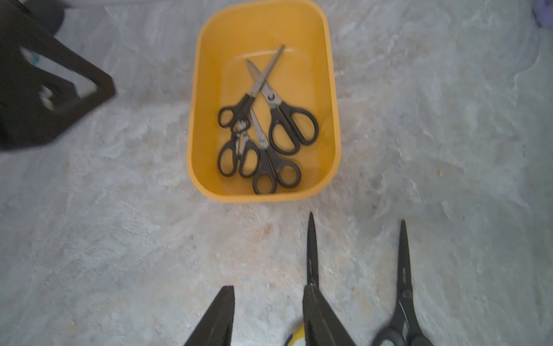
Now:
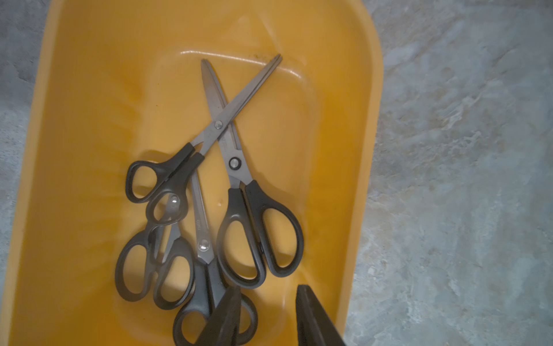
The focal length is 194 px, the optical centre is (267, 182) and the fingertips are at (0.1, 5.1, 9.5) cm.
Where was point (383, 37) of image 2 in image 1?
[335, 24]
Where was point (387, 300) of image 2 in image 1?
[382, 150]
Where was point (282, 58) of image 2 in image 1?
[285, 45]
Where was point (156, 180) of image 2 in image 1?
[233, 115]
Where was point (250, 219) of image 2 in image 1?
[285, 118]
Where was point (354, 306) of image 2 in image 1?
[361, 158]
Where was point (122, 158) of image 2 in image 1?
[214, 111]
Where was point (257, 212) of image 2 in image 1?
[288, 113]
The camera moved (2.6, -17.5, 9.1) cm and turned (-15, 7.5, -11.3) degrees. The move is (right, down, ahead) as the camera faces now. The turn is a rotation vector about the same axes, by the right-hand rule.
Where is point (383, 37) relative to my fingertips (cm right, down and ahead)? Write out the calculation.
Match in image 1: (335, 24)
Lens distortion: small, but non-square pixels can throw off triangulation
Estimated depth: about 17.0 cm
Right of the camera: about 10.2 cm
Down from the camera: about -11.9 cm
Offset = (right, down, depth) - fingertips = (10.2, -11.9, 17.0) - (0.1, 5.1, 9.5) = (10.1, -17.0, 7.5) cm
Between the fingers? no
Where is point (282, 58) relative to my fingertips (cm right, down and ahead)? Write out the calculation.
Match in image 1: (285, 45)
Lens distortion: small, but non-square pixels can throw off triangulation
Estimated depth: about 15.7 cm
Right of the camera: about 1.2 cm
Down from the camera: about -9.4 cm
Offset = (right, down, depth) - fingertips = (1.2, -9.4, 15.7) - (0.1, 5.1, 9.5) = (1.1, -14.5, 6.2) cm
Between the fingers? no
